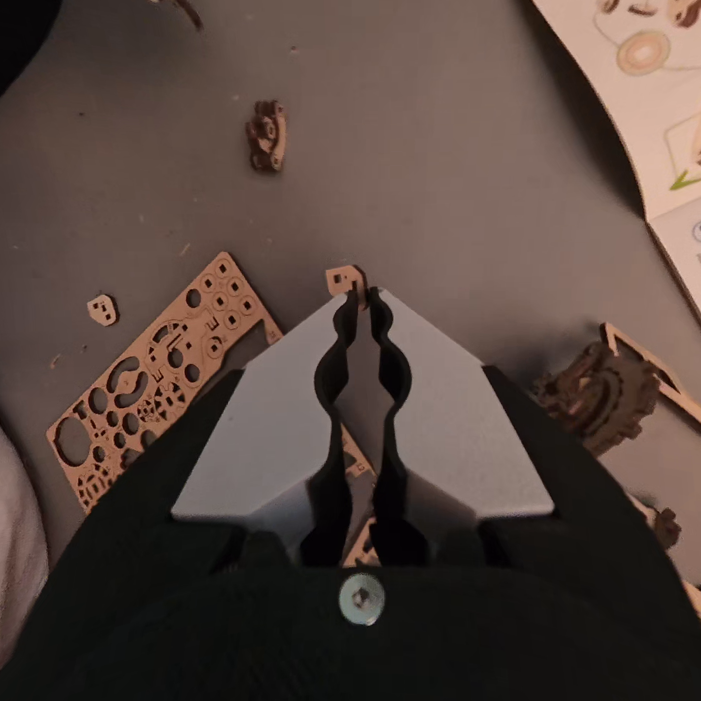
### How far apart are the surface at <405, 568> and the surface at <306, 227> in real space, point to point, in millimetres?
166

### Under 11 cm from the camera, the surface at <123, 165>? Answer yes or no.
No.

